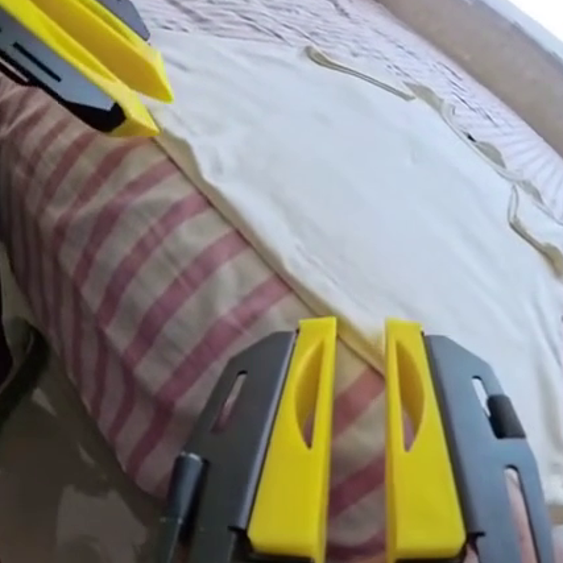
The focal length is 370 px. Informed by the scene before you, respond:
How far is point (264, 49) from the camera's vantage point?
0.555 meters

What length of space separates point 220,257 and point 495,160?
78.3cm

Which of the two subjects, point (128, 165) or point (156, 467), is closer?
point (128, 165)

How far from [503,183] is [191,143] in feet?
2.157

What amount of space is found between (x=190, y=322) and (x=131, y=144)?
0.154 m

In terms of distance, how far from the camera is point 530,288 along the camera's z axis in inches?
15.91

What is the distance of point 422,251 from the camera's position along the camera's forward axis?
0.329m

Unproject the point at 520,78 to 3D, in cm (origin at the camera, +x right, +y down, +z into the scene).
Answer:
(143.4, -136.1, 185.3)

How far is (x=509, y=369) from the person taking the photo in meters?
0.266

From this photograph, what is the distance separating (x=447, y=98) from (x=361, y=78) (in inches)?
19.78

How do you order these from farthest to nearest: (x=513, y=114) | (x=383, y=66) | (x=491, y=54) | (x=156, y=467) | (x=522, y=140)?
(x=491, y=54), (x=513, y=114), (x=522, y=140), (x=383, y=66), (x=156, y=467)

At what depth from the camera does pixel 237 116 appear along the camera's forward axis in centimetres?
35.3

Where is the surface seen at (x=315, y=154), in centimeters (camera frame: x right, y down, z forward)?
(3.1, -12.8, 36.5)

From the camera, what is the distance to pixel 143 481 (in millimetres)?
346

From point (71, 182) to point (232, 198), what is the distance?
0.156 m

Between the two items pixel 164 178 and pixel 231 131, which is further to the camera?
pixel 231 131

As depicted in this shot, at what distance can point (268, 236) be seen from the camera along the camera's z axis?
0.829ft

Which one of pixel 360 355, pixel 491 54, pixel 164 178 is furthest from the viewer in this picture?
pixel 491 54

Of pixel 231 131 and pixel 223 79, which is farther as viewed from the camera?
pixel 223 79

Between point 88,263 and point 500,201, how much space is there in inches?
24.80

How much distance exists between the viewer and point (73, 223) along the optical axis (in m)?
0.298

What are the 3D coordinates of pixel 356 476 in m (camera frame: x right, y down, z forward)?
(0.044, 0.124, 0.211)

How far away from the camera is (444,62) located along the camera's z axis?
1.616m
